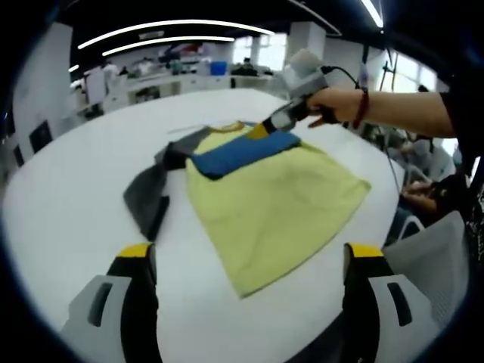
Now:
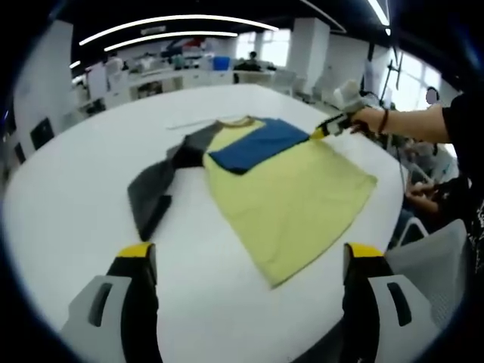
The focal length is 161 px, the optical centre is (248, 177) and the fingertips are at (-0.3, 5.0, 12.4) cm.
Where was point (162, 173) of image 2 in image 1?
[157, 176]
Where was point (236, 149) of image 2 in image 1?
[218, 154]
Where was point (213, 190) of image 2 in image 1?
[192, 196]
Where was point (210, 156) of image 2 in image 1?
[192, 161]
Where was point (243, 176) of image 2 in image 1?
[223, 181]
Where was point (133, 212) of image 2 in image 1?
[132, 214]
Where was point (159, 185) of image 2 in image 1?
[155, 188]
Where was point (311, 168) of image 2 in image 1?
[297, 173]
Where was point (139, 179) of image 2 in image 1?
[133, 184]
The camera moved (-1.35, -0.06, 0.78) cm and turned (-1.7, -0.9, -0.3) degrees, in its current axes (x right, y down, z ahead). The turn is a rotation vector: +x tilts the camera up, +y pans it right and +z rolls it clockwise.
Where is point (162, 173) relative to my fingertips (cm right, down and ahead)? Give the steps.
In image 1: (157, 176)
Lens distortion: too large to triangulate
Depth by eye ≈ 25.5 cm
Right of the camera ≈ -15.1 cm
Down from the camera ≈ -0.7 cm
Offset = (right, down, depth) − fingertips = (-15.1, -0.7, 25.5) − (-0.3, 5.0, 12.4) = (-14.8, -5.7, 13.1) cm
Between the fingers? no
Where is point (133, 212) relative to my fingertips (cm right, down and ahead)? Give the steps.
In image 1: (132, 214)
Lens distortion: too large to triangulate
Depth by eye ≈ 19.4 cm
Right of the camera ≈ -17.3 cm
Down from the camera ≈ 5.2 cm
Offset = (right, down, depth) − fingertips = (-17.3, 5.2, 19.4) − (-0.3, 5.0, 12.4) = (-17.0, 0.2, 7.0) cm
Between the fingers? no
